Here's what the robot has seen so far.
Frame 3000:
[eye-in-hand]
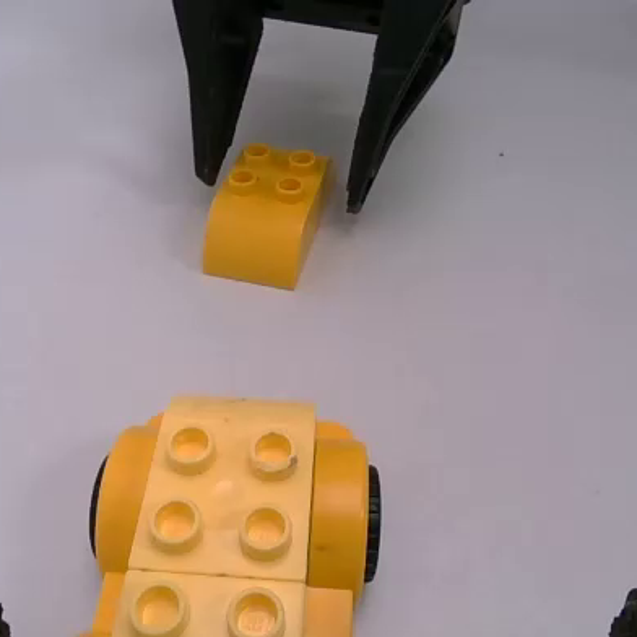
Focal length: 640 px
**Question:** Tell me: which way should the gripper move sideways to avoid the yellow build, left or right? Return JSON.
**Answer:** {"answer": "right"}

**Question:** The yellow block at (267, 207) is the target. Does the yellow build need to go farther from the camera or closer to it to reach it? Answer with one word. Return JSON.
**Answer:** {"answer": "farther"}

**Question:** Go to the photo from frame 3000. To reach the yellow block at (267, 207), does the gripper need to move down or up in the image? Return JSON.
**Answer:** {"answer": "up"}

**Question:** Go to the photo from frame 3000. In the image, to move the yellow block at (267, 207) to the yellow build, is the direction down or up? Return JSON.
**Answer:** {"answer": "down"}

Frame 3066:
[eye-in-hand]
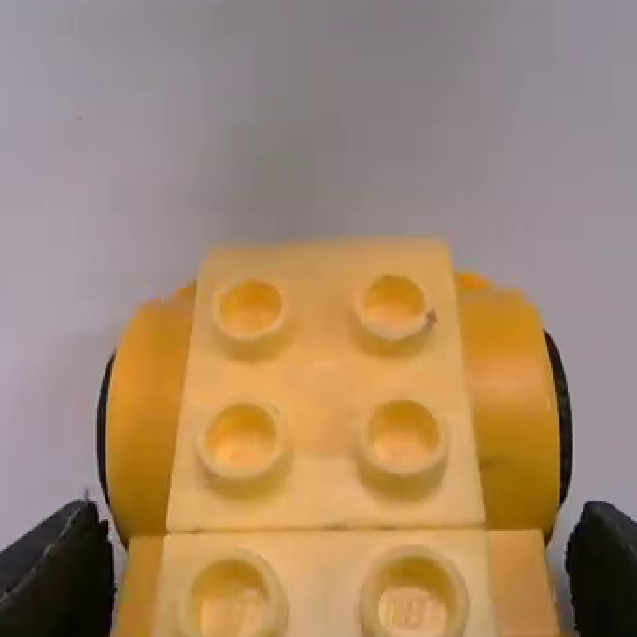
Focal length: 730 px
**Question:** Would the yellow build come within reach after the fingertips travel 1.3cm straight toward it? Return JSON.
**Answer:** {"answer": false}

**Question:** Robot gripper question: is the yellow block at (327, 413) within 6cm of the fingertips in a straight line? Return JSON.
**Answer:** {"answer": true}

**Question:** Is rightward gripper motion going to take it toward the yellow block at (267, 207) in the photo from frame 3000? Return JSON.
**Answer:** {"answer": false}

